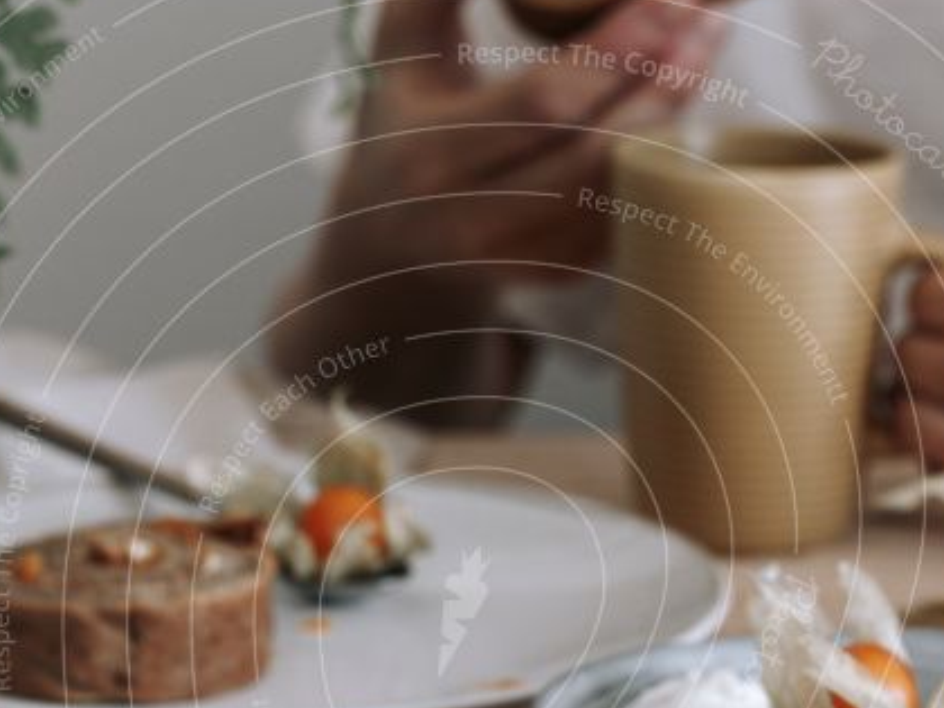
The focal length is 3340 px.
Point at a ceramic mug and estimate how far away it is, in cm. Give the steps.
Position in the image: (754, 327)
Endpoints: (740, 551), (772, 129)
Size in pixels = √((772 - 740)² + (551 - 129)²) = 423 px
Actual size ≈ 12.6 cm
Distance from the camera = focal length · actual size / size in pixels = 3340 · 12.6 / 423 = 99.5 cm
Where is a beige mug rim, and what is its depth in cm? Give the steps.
Position in the image: (756, 171)
Endpoints: (614, 153), (902, 158)
Size in pixels = √((902 - 614)² + (158 - 153)²) = 288 px
Actual size ≈ 8.6 cm
Distance from the camera = focal length · actual size / size in pixels = 3340 · 8.6 / 288 = 99.7 cm
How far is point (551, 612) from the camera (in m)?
0.880
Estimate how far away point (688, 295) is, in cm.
98.5
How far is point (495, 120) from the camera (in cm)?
111.6
